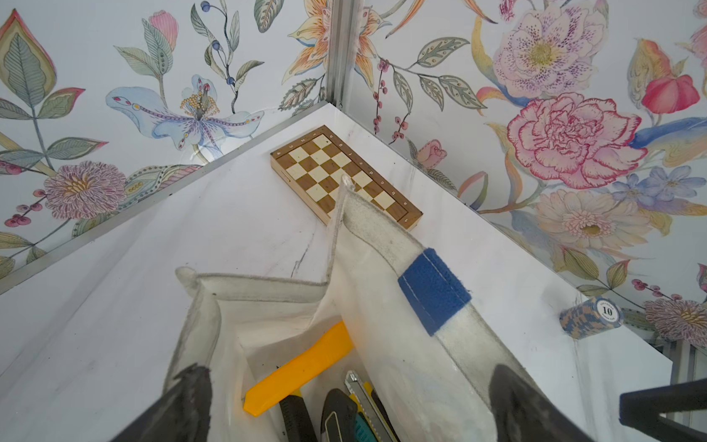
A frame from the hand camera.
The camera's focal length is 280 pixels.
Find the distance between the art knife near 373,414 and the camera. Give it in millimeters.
~314 mm.
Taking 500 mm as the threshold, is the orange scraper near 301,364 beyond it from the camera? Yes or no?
No.
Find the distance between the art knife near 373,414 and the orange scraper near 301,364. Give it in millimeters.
~101 mm.
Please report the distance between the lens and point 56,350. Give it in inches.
~12.3 in.
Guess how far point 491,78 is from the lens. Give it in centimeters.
~42.8 cm.
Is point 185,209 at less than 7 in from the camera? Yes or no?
No.
